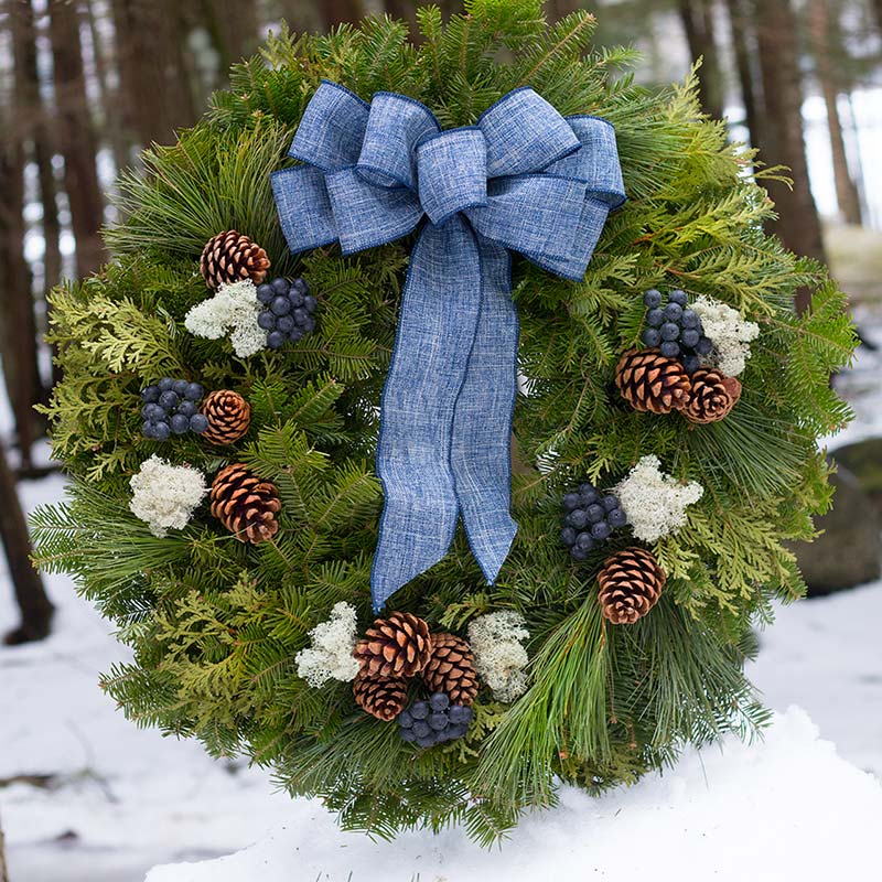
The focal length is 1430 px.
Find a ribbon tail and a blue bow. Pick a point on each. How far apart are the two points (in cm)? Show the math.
Ribbon tail: at (423, 405), depth ≈ 102.4 cm
Blue bow: at (449, 288), depth ≈ 103.1 cm
Offset in the image plane ≈ 8.6 cm
Depth offset = 103.1 − 102.4 = 0.7 cm
Total distance = √(offset in the image plane² + depth offset²) = √(8.6² + 0.7²) = 8.6 cm
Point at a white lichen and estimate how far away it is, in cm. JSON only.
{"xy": [655, 499], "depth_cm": 101.1}
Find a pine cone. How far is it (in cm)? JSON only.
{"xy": [245, 504], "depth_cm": 98.9}
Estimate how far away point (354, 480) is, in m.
0.981
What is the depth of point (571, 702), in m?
1.008
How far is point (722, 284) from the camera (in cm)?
103.7
